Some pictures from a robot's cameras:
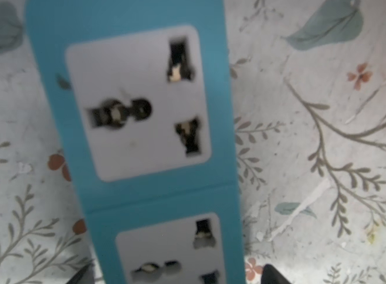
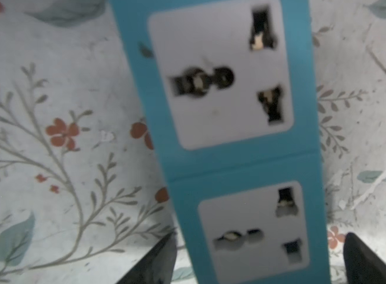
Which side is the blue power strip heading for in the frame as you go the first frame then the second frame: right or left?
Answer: right
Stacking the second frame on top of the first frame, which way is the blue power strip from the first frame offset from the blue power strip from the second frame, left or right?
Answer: left
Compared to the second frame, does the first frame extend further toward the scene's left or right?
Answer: right
